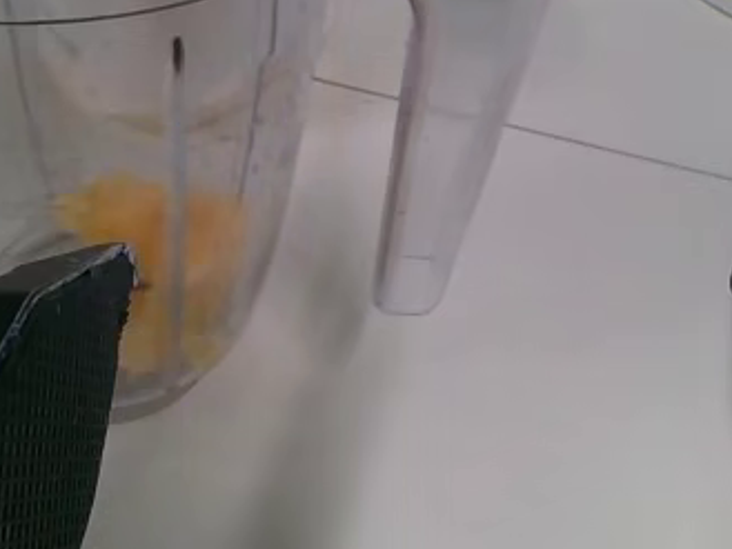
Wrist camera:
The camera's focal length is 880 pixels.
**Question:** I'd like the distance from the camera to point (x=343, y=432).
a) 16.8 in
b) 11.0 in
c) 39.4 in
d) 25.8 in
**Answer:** b) 11.0 in

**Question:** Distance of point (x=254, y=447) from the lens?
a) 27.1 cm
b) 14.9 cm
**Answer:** a) 27.1 cm

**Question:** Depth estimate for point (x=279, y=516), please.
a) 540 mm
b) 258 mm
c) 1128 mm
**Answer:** b) 258 mm

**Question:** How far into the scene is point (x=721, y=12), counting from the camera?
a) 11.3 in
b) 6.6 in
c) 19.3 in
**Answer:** c) 19.3 in

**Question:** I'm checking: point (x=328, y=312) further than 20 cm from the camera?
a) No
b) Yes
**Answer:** b) Yes

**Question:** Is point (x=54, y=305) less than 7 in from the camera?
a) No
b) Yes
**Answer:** b) Yes

